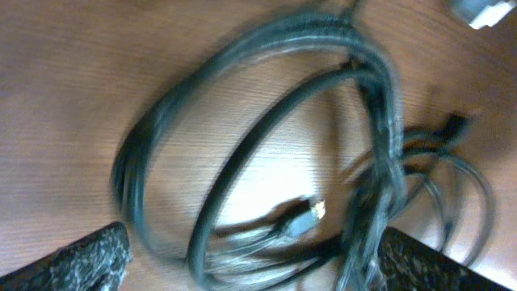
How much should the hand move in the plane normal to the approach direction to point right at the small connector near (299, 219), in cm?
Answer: 2.5 to the right, then 3.6 down
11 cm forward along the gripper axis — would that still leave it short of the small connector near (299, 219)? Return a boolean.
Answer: false
